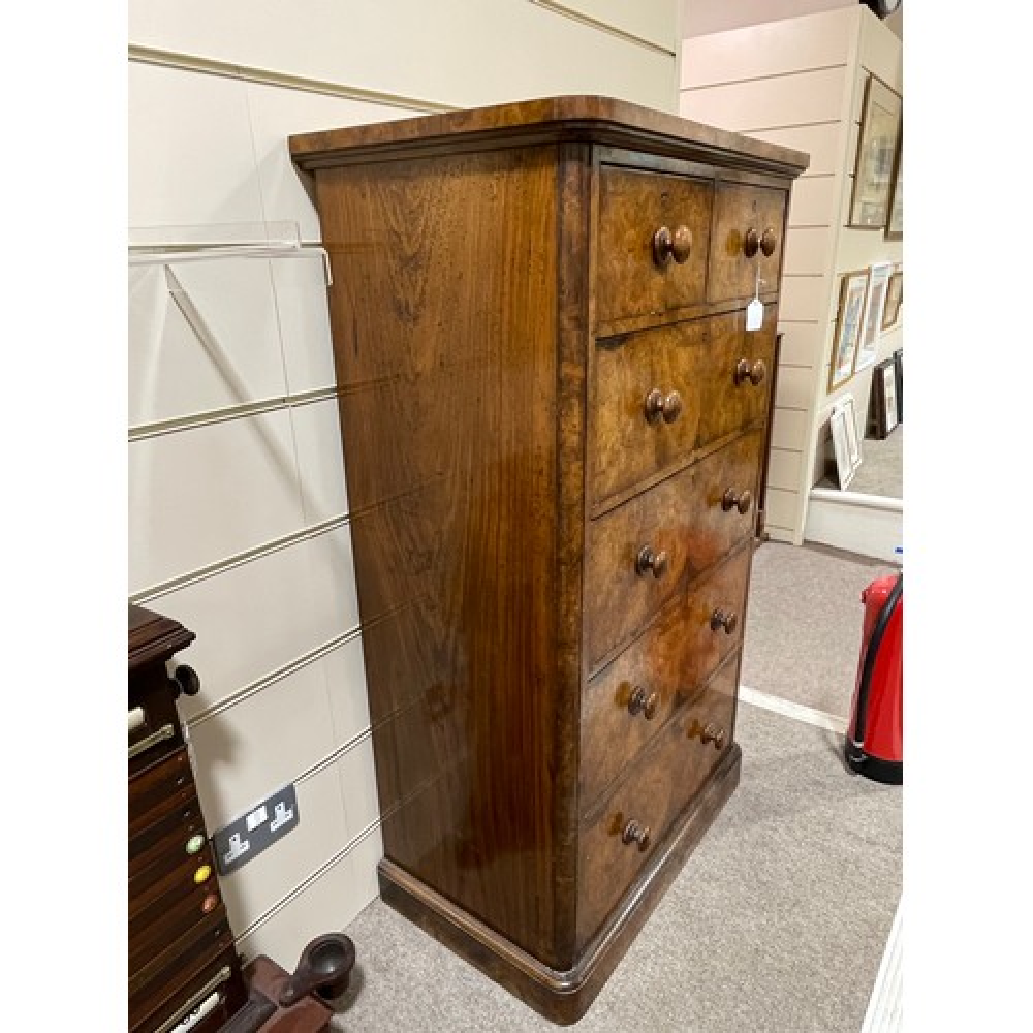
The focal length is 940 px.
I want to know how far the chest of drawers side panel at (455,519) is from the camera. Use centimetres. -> 135.1 cm
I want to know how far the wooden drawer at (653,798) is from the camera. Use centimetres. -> 167.5 cm
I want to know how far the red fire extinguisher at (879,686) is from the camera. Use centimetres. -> 199.1 cm
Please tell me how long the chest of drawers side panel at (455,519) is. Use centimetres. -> 110.2 cm
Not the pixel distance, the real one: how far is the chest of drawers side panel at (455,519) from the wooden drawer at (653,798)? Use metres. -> 0.678 m
